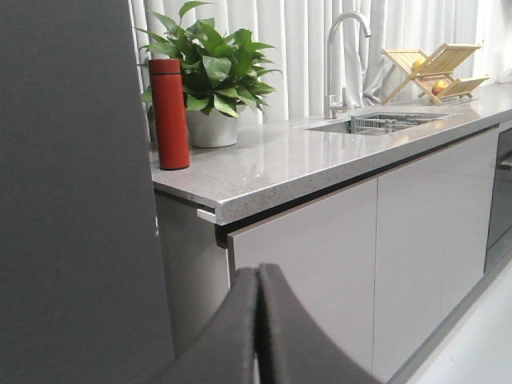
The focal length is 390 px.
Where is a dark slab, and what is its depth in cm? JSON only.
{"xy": [72, 200], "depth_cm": 44.5}
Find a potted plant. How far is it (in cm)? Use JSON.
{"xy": [211, 81], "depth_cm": 101.4}
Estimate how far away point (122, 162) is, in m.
0.480
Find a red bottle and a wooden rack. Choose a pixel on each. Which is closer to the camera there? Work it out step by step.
Red bottle: pixel (169, 113), depth ≈ 85.6 cm
Wooden rack: pixel (435, 67), depth ≈ 217.8 cm
Depths: 85.6 < 217.8
Closer: red bottle
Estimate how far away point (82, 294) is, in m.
0.469
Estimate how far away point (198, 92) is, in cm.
106.6
